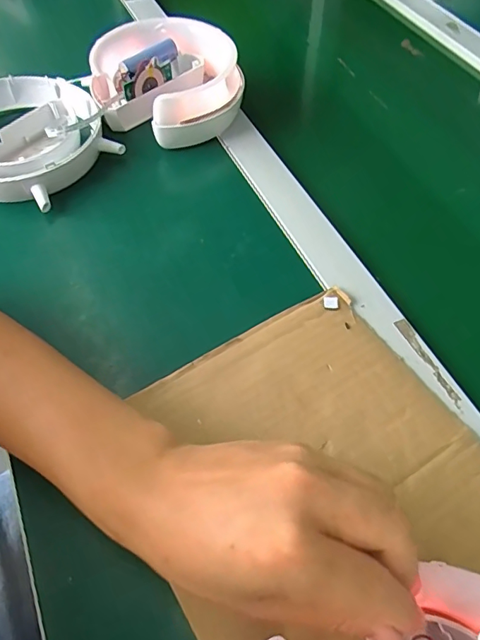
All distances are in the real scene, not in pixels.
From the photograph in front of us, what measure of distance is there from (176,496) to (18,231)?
308mm

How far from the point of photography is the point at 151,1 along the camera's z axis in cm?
65.4

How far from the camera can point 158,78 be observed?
46.4 centimetres

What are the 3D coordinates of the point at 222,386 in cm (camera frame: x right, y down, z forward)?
(-1.2, 4.5, 32.1)

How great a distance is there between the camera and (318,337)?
34.1cm

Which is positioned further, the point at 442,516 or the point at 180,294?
the point at 180,294

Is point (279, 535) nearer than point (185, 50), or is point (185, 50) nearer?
point (279, 535)

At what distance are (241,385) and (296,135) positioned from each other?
794mm

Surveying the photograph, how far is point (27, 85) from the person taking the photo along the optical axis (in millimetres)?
473

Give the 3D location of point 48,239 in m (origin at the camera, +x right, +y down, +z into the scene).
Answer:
(-0.166, -0.069, 0.411)

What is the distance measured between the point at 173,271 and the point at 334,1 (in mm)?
704

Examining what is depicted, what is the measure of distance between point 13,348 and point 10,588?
9.32 inches

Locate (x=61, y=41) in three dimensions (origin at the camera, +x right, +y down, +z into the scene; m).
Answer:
(-0.285, -0.443, 0.752)

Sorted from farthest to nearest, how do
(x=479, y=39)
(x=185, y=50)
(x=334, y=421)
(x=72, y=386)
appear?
(x=479, y=39), (x=185, y=50), (x=334, y=421), (x=72, y=386)

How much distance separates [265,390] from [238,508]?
0.130m

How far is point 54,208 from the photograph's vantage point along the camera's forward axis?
1.392 ft

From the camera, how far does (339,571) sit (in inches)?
6.97

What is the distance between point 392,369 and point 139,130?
0.340 m

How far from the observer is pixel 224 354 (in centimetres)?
33.3

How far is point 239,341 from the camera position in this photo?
33.9cm

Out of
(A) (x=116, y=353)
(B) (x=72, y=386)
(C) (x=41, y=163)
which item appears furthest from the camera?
(C) (x=41, y=163)

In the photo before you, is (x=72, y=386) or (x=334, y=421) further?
(x=334, y=421)

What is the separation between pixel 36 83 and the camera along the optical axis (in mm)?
475
